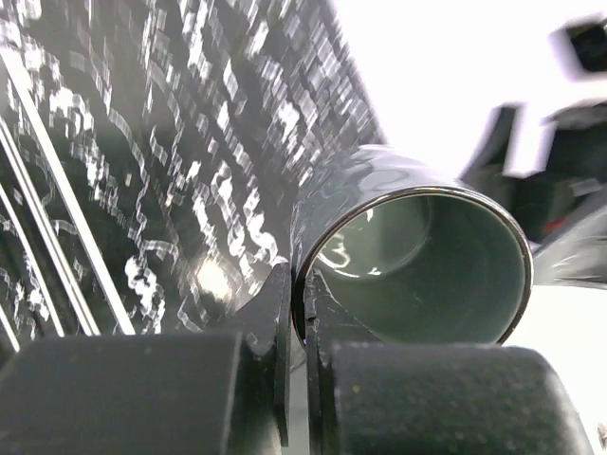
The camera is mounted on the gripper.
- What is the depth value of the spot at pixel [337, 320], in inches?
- 3.6 inches
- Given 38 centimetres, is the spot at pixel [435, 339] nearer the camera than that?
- yes
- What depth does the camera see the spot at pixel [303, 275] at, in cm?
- 12.3 centimetres
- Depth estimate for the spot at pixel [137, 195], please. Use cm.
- 41.7 centimetres
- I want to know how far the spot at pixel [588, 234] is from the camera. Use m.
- 0.191 metres
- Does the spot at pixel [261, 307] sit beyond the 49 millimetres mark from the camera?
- yes
